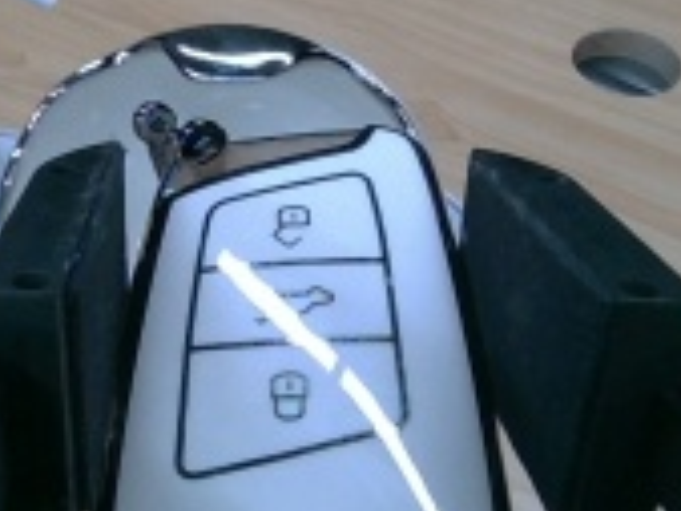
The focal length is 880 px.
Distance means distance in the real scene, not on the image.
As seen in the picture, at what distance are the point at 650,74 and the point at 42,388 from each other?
423mm

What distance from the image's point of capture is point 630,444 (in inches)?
3.18

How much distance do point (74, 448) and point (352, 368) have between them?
2.5 centimetres

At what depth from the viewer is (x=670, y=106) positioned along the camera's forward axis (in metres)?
0.411

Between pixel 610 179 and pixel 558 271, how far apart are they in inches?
12.49

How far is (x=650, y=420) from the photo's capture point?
80mm

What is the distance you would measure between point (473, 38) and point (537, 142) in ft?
0.252

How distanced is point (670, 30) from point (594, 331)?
41.1 cm

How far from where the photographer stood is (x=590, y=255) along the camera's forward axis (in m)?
0.082

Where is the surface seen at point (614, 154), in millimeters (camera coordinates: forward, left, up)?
(392, -116, 44)

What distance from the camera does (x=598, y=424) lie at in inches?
3.13

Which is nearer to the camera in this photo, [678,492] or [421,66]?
[678,492]

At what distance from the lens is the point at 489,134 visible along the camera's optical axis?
1.307 feet

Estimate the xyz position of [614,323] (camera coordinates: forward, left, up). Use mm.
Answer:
(75, -22, -5)

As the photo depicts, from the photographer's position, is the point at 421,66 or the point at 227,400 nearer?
the point at 227,400

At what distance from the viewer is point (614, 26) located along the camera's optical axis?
0.447 m

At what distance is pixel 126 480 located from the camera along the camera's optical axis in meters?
0.075

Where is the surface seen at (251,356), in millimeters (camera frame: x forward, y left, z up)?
(80, 8, -9)

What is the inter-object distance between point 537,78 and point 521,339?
1.154ft

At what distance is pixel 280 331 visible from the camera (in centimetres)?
8.2
